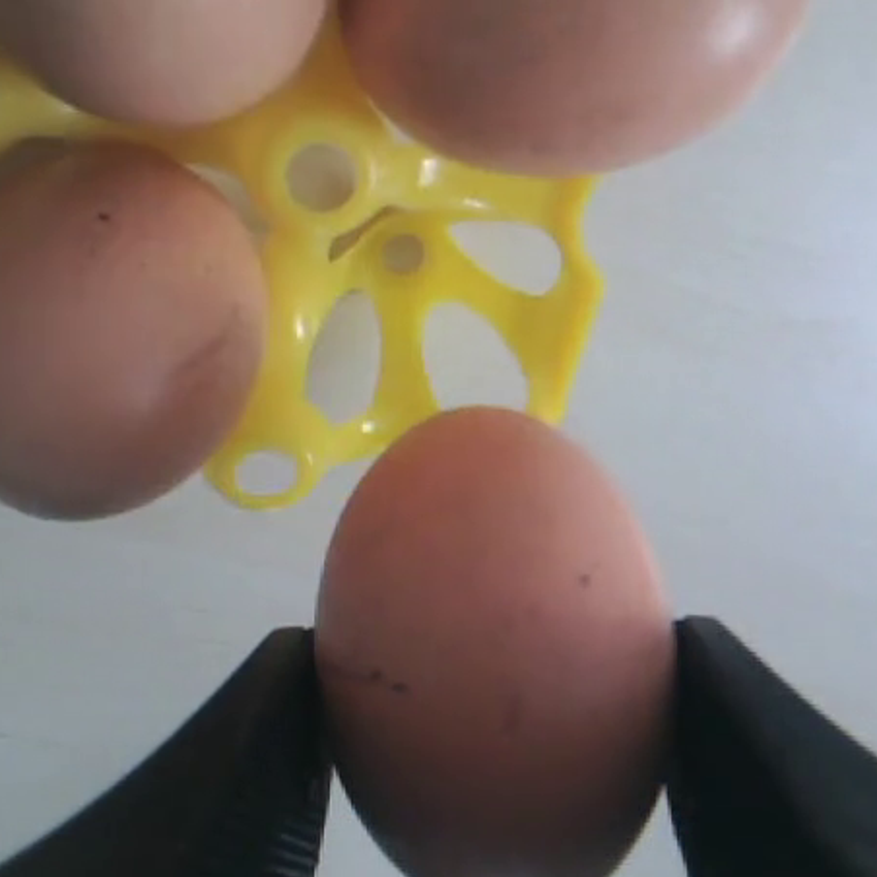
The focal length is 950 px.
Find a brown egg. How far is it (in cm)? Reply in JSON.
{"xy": [493, 631], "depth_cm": 9.8}
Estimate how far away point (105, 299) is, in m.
0.12
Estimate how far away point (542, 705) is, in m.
0.10
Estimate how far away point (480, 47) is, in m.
0.11
